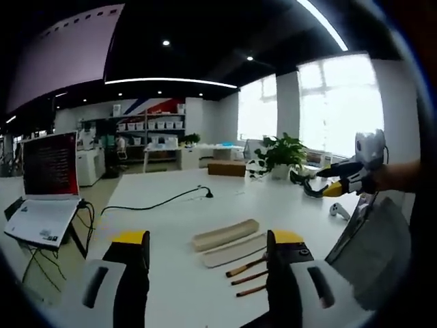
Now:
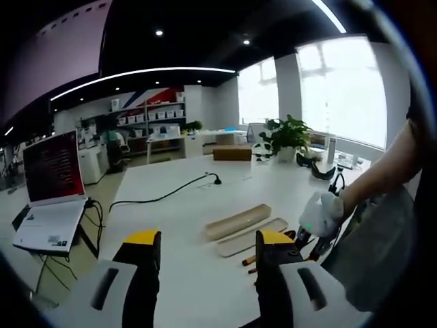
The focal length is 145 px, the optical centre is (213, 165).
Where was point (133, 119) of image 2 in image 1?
[133, 127]
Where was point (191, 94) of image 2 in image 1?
[192, 107]
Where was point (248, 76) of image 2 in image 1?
[249, 92]
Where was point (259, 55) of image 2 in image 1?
[262, 71]
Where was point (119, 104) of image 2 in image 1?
[121, 110]
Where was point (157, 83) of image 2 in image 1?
[159, 92]
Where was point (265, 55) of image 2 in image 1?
[268, 72]
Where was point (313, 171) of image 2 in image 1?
[305, 188]
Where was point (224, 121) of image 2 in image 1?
[223, 135]
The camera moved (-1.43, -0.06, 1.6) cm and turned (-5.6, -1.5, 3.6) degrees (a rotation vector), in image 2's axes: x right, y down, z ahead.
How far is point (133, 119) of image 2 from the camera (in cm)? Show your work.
Same point in image 1: (133, 127)
Lens distortion: too large to triangulate
Estimated depth ≈ 492.6 cm
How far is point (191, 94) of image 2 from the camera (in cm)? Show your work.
Same point in image 1: (192, 107)
Lens distortion: too large to triangulate
Estimated depth ≈ 552.8 cm
